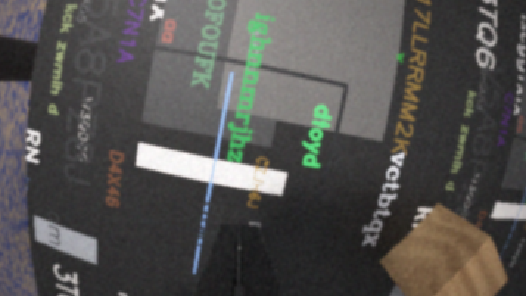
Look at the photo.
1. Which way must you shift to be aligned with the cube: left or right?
right
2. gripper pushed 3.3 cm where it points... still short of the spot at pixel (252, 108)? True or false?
true
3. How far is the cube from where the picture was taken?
9.6 cm
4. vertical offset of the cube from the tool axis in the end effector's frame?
2.4 cm down
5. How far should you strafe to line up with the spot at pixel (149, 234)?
4.5 cm to the left
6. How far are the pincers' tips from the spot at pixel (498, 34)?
18.3 cm
